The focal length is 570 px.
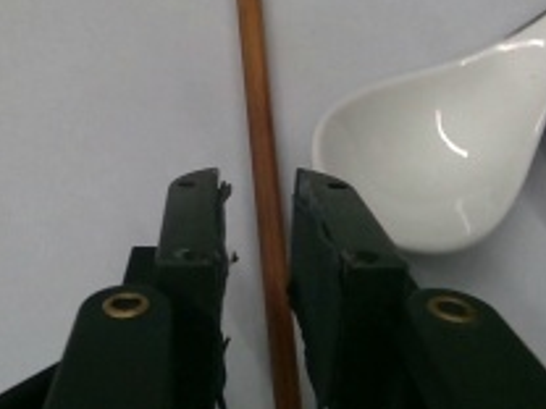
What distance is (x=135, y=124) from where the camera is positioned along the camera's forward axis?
146mm

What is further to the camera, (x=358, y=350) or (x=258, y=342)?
(x=258, y=342)

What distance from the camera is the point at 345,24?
159 millimetres

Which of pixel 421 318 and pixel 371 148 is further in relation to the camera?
pixel 371 148

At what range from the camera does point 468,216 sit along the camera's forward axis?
0.407 ft

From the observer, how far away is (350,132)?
0.131 metres

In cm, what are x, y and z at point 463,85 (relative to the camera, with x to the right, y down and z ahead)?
(4.5, -2.9, 14.2)

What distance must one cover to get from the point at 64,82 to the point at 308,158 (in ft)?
0.229

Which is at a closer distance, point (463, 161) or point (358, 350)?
point (358, 350)

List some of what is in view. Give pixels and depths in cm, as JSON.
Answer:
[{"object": "brown chopstick", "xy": [258, 121], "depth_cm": 14.5}, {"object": "white spoon", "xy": [444, 135], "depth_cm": 13.9}]

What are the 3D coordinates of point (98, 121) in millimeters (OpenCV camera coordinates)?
(-46, -22, 145)

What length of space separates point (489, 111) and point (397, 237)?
4.5 centimetres

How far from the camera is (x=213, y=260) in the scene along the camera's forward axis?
0.241ft

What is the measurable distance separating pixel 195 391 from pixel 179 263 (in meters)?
0.017

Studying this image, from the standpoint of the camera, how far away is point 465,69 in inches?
5.62

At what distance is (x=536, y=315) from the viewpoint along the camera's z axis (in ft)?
0.432

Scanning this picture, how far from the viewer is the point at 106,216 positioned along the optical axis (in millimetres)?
136

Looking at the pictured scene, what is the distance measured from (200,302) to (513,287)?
3.42 inches
